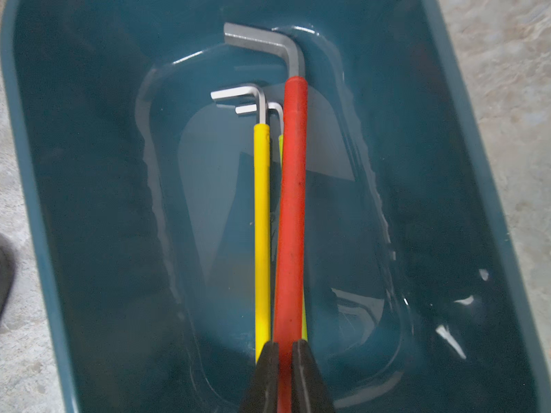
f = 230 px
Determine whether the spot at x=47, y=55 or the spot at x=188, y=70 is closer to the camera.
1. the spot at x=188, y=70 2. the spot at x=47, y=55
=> 2.
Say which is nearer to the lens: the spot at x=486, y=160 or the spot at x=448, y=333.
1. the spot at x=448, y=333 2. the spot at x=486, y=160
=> 2.
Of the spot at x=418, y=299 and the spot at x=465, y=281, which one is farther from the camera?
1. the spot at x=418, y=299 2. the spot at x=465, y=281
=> 1.
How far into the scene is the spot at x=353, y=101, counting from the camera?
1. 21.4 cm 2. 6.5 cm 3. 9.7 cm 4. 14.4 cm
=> 4.
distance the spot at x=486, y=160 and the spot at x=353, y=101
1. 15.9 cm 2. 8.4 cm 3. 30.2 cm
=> 2.
